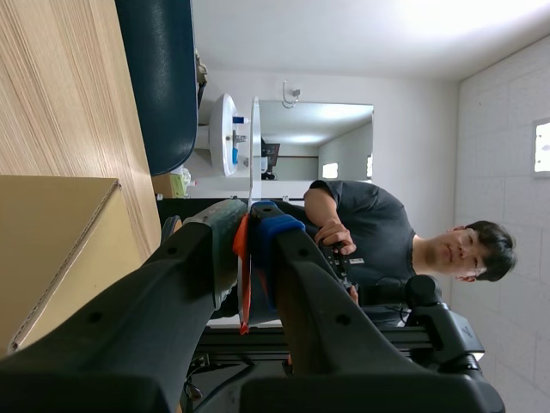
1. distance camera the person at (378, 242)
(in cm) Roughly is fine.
109
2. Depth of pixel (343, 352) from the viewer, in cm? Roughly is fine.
6
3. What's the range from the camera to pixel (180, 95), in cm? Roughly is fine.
55
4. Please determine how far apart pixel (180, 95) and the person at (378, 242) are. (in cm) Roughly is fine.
79
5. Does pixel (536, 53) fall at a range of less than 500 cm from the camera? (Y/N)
Y.
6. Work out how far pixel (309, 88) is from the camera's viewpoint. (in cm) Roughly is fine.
255
